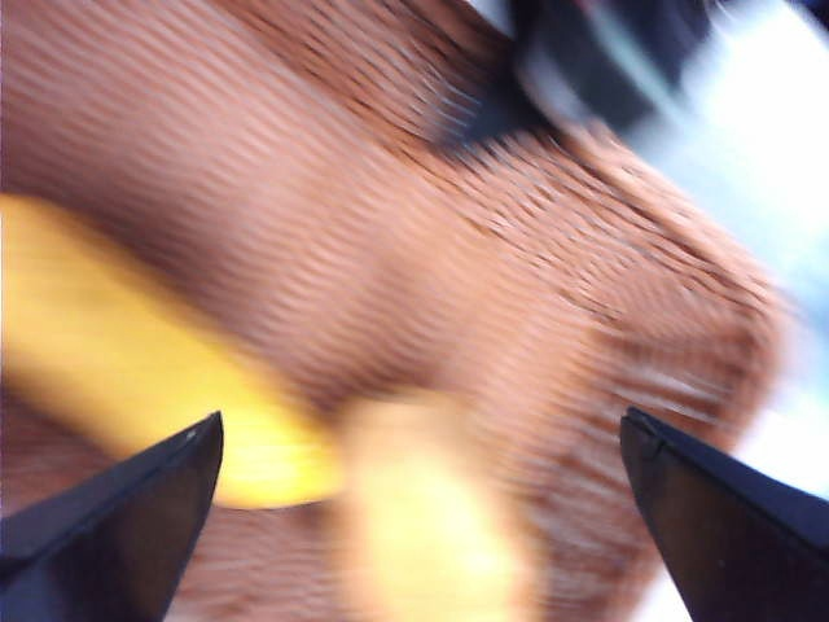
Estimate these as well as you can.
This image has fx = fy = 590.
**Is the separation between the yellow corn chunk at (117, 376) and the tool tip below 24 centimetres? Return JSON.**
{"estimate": true}

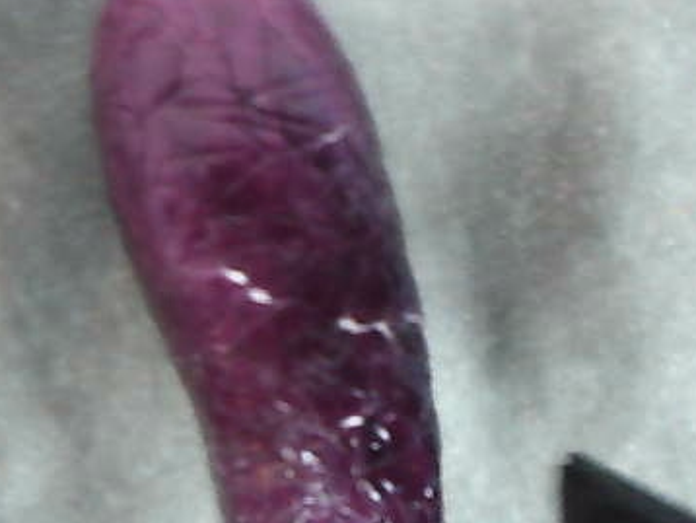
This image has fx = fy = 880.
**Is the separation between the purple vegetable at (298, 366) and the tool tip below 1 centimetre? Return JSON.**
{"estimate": false}

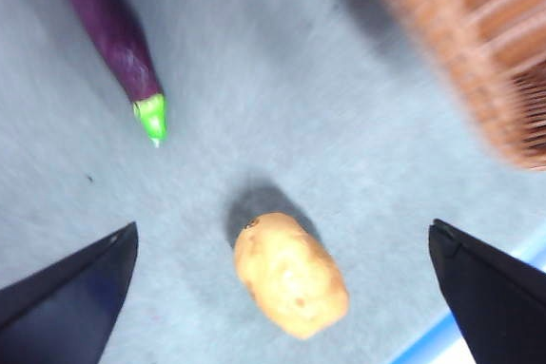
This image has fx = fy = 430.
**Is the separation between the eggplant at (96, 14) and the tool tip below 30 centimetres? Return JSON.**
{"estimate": true}

